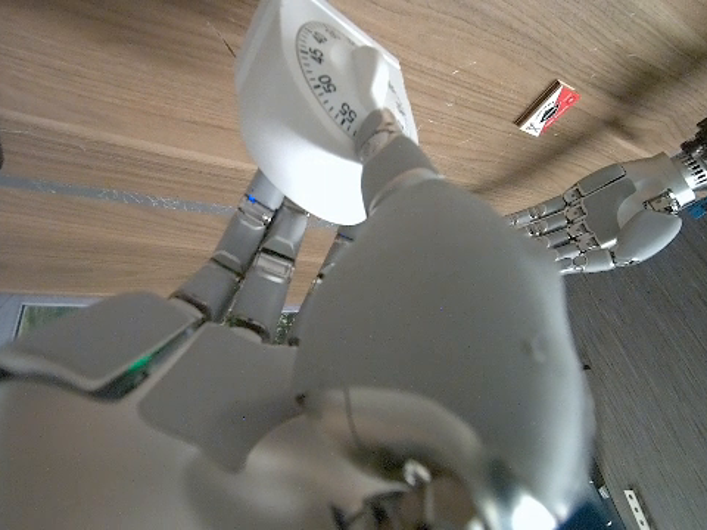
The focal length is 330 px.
* **the spot at pixel 597,134 depth estimate:** 48.0cm.
* **depth at the spot at pixel 146,80:** 28.0cm.
* **the spot at pixel 24,278 z-depth:** 44.2cm.
* **depth gap the spot at pixel 700,333 vs the spot at pixel 61,152:** 101.1cm.
* **lens-to-spot at pixel 124,253 distance:** 45.0cm.
* **the spot at pixel 192,164 z distance from camera:** 35.9cm.
